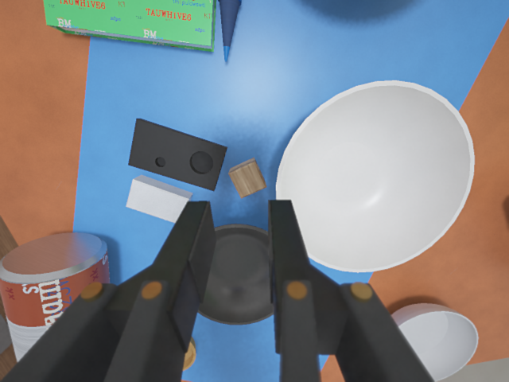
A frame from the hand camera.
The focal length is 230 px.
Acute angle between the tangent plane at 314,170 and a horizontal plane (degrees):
9
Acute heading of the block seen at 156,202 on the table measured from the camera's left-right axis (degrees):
22
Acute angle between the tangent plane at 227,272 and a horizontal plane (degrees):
0
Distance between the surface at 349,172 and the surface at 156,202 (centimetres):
18.3
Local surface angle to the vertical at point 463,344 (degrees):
23
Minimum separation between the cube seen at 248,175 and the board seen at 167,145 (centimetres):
0.8
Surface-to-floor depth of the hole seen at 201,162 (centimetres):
0.8
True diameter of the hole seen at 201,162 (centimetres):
2.1
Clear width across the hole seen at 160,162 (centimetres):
0.9
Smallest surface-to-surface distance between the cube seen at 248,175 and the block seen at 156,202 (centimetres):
4.4
